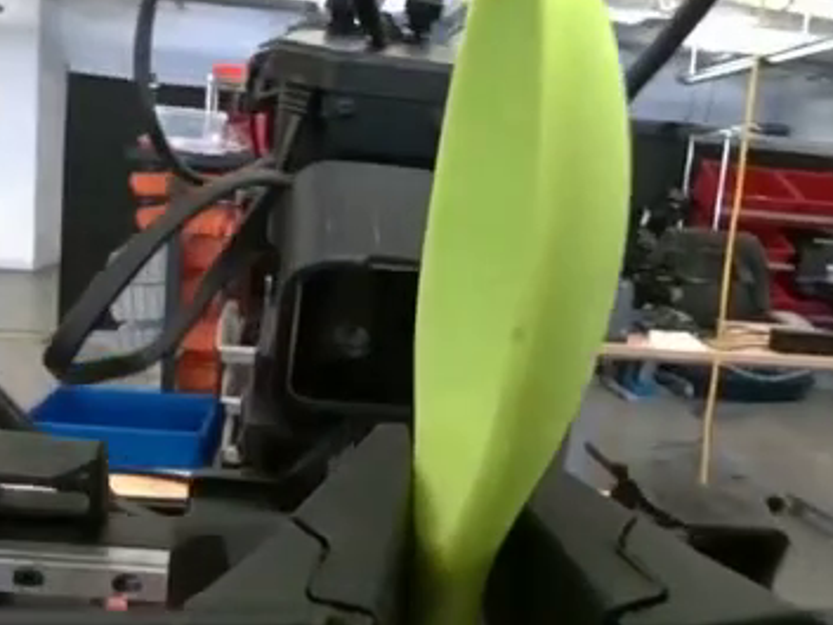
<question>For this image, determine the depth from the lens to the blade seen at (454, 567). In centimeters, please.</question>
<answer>Around 7.7 cm.</answer>
